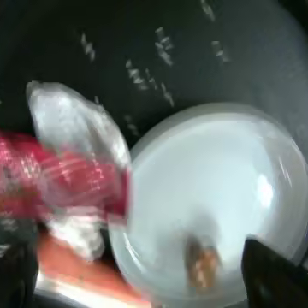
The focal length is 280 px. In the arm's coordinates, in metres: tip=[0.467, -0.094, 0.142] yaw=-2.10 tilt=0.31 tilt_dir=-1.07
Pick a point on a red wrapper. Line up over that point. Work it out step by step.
Red wrapper: pixel (30, 175)
Spot straight below the gripper: (116, 167)
Gap right in the image: about -0.067 m
Gap up in the image: about -0.007 m
Image right, in the arm's axes = (cos(yaw), sin(yaw)) = (cos(-2.10), sin(-2.10)) = (-0.505, -0.863)
Image up, in the arm's axes = (-sin(yaw), cos(yaw)) = (0.863, -0.505)
Move = gap right * image right + gap up * image up = -0.067 * (-0.505, -0.863) + (-0.007) * (0.863, -0.505) = (0.028, 0.061) m
New position = tip + move = (0.467, -0.094) + (0.028, 0.061) = (0.495, -0.033) m
Distance to move = sqrt(0.028^2 + 0.061^2) = 0.067 m
Lined up before moving (within 0.02 m)? 0.067 >= 0.02, so no
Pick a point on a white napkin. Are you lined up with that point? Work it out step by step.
White napkin: pixel (73, 116)
Spot straight below the gripper: (116, 167)
Gap right in the image: about -0.032 m
Gap up in the image: about 0.039 m
Image right, in the arm's axes = (cos(yaw), sin(yaw)) = (cos(-2.10), sin(-2.10)) = (-0.505, -0.863)
Image up, in the arm's axes = (-sin(yaw), cos(yaw)) = (0.863, -0.505)
Move = gap right * image right + gap up * image up = -0.032 * (-0.505, -0.863) + 0.039 * (0.863, -0.505) = (0.050, 0.008) m
New position = tip + move = (0.467, -0.094) + (0.050, 0.008) = (0.517, -0.086) m
Distance to move = sqrt(0.050^2 + 0.008^2) = 0.051 m
Lined up (within 0.02 m)? 0.051 >= 0.02, so no
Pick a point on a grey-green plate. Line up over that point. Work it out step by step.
Grey-green plate: pixel (218, 188)
Spot straight below the gripper: (116, 167)
Gap right in the image: about 0.099 m
Gap up in the image: about -0.031 m
Image right, in the arm's axes = (cos(yaw), sin(yaw)) = (cos(-2.10), sin(-2.10)) = (-0.505, -0.863)
Image up, in the arm's axes = (-sin(yaw), cos(yaw)) = (0.863, -0.505)
Move = gap right * image right + gap up * image up = 0.099 * (-0.505, -0.863) + (-0.031) * (0.863, -0.505) = (-0.077, -0.070) m
New position = tip + move = (0.467, -0.094) + (-0.077, -0.070) = (0.390, -0.164) m
Distance to move = sqrt((-0.077)^2 + (-0.070)^2) = 0.104 m
Lined up before moving (within 0.02 m)? 0.104 >= 0.02, so no
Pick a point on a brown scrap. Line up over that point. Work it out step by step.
Brown scrap: pixel (200, 262)
Spot straight below the gripper: (116, 167)
Gap right in the image: about 0.078 m
Gap up in the image: about -0.096 m
Image right, in the arm's axes = (cos(yaw), sin(yaw)) = (cos(-2.10), sin(-2.10)) = (-0.505, -0.863)
Image up, in the arm's axes = (-sin(yaw), cos(yaw)) = (0.863, -0.505)
Move = gap right * image right + gap up * image up = 0.078 * (-0.505, -0.863) + (-0.096) * (0.863, -0.505) = (-0.122, -0.019) m
New position = tip + move = (0.467, -0.094) + (-0.122, -0.019) = (0.345, -0.113) m
Distance to move = sqrt((-0.122)^2 + (-0.019)^2) = 0.123 m
Lined up before moving (within 0.02 m)? 0.123 >= 0.02, so no
